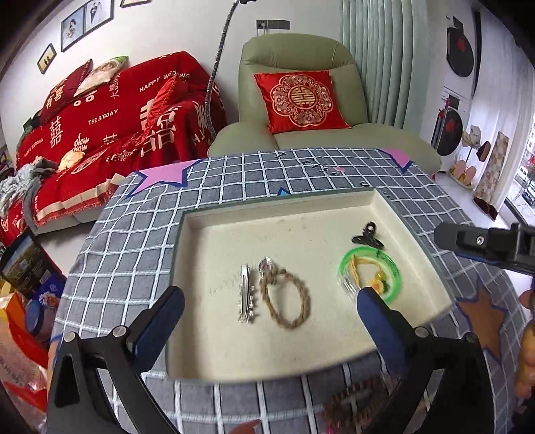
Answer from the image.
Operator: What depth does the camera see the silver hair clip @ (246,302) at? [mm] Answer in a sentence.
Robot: It's about 193 millimeters away.
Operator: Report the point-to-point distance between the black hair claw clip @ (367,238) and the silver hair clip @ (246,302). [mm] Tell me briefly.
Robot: roughly 163 millimeters
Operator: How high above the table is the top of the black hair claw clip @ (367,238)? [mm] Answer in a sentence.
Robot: It reaches 22 millimeters.
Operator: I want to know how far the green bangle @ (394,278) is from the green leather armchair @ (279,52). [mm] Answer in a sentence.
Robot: They're about 1250 millimeters apart.
